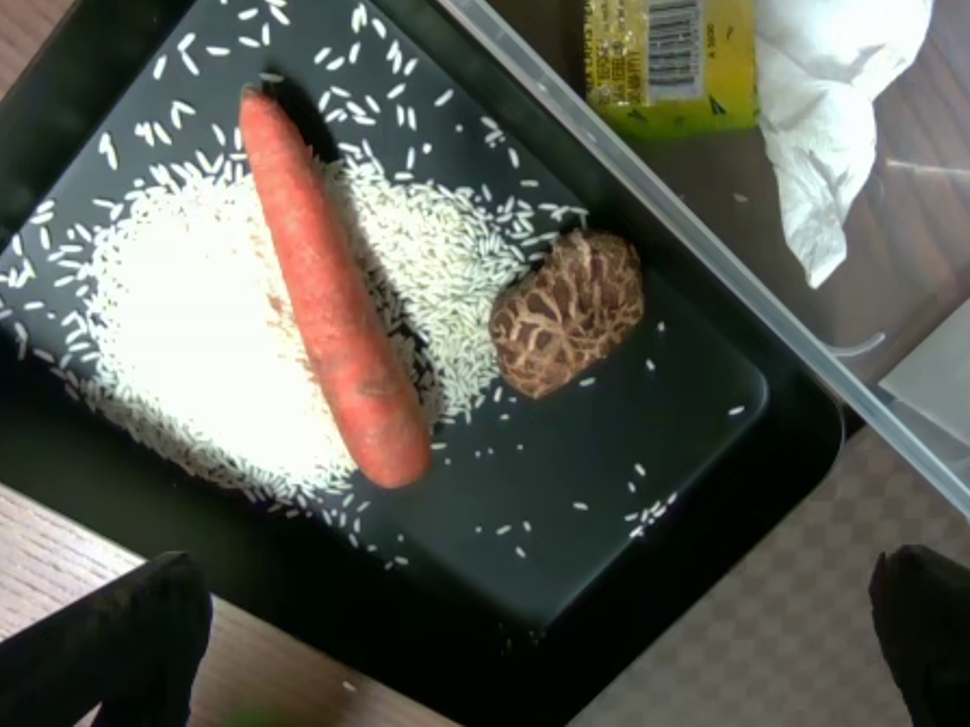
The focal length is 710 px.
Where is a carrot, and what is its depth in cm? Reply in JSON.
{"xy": [333, 317], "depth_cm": 22.2}
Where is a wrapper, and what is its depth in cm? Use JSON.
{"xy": [665, 33], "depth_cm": 20.9}
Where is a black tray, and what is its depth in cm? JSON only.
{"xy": [715, 445], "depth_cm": 29.6}
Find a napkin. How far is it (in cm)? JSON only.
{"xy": [832, 55], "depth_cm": 22.5}
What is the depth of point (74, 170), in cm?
21.6
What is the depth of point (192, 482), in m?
0.26
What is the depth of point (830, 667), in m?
0.35
